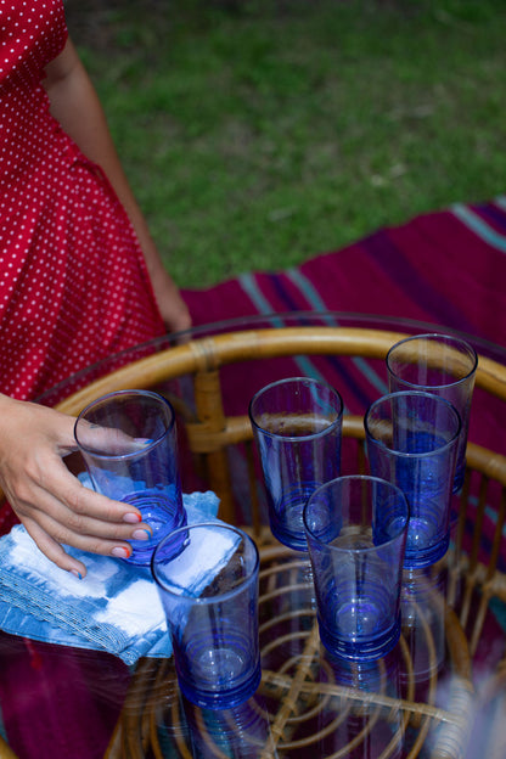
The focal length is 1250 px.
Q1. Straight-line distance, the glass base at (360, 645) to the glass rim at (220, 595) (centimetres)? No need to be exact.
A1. Around 15 centimetres.

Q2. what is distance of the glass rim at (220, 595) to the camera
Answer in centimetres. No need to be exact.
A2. Somewhere near 89 centimetres.

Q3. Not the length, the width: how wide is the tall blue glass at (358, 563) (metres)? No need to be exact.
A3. 0.07 metres wide.

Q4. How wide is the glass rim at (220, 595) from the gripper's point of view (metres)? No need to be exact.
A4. Around 0.08 metres across.

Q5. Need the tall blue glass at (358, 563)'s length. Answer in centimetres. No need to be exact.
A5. Somewhere around 14 centimetres.

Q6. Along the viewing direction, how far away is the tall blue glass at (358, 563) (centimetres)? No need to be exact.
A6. The tall blue glass at (358, 563) sits about 93 centimetres away.

